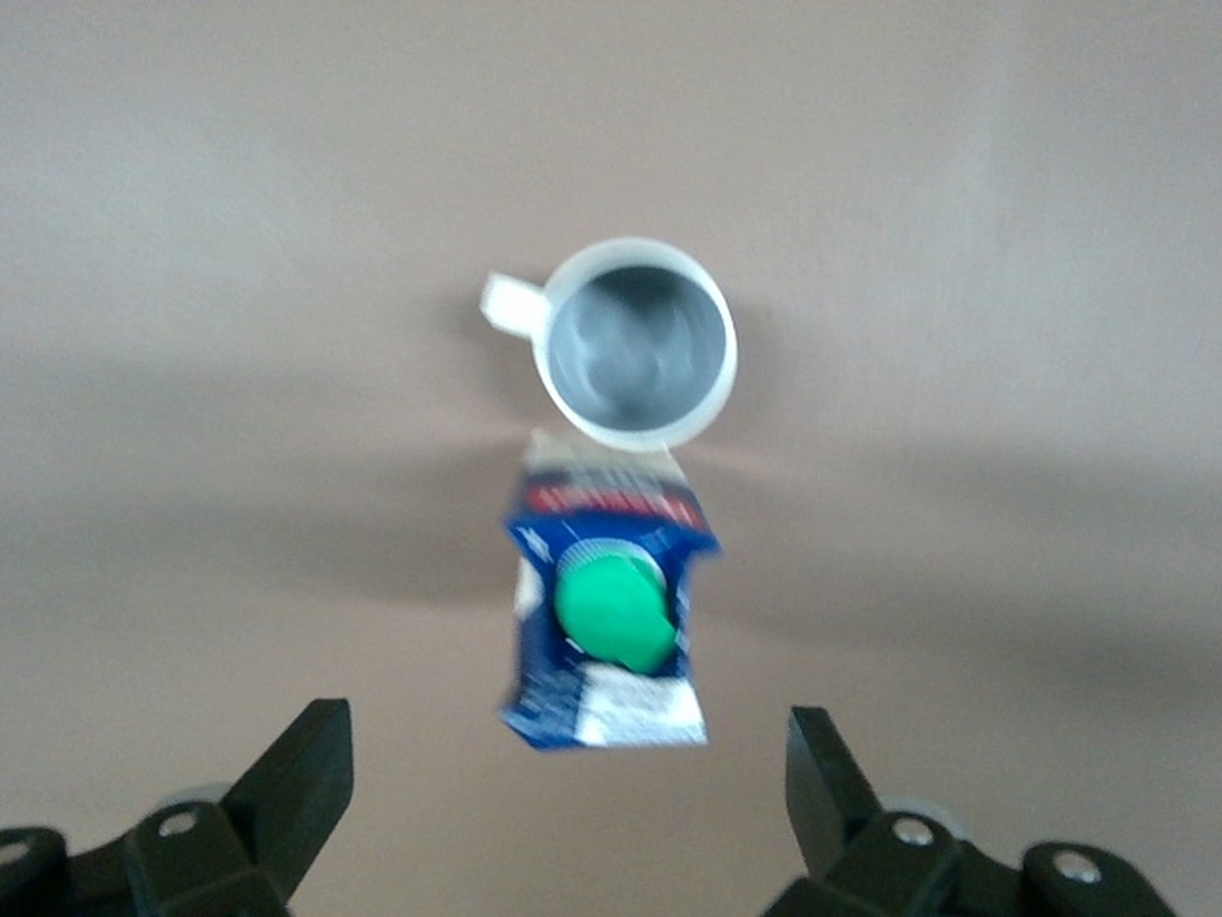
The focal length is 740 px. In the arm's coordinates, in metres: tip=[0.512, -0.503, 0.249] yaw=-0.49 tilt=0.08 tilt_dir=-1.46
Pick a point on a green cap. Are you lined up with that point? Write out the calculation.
Green cap: at (608, 597)
Where the gripper would land: (574, 622)
Offset right in the image ~ 0.011 m
Offset up in the image ~ 0.008 m
Image right, in the arm's axes = (cos(yaw), sin(yaw)) = (cos(-0.49), sin(-0.49)) = (0.882, -0.471)
Image up, in the arm's axes = (-sin(yaw), cos(yaw)) = (0.471, 0.882)
Move = offset right * image right + offset up * image up = 0.011 * (0.882, -0.471) + 0.008 * (0.471, 0.882) = (0.013, 0.002) m
New position = tip + move = (0.512, -0.503) + (0.013, 0.002) = (0.525, -0.501) m
Distance to move = sqrt(0.013**2 + 0.002**2) = 0.013 m
Lined up (within 0.02 m)? 0.013 < 0.02, so yes
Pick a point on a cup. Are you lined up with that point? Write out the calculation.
Cup: at (631, 329)
Where the gripper would land: (574, 622)
Offset right in the image ~ 0.031 m
Offset up in the image ~ 0.098 m
Image right, in the arm's axes = (cos(yaw), sin(yaw)) = (cos(-0.49), sin(-0.49)) = (0.882, -0.471)
Image up, in the arm's axes = (-sin(yaw), cos(yaw)) = (0.471, 0.882)
Move = offset right * image right + offset up * image up = 0.031 * (0.882, -0.471) + 0.098 * (0.471, 0.882) = (0.073, 0.072) m
New position = tip + move = (0.512, -0.503) + (0.073, 0.072) = (0.585, -0.431) m
Distance to move = sqrt(0.073**2 + 0.072**2) = 0.103 m
Lined up (within 0.02 m)? 0.103 >= 0.02, so no
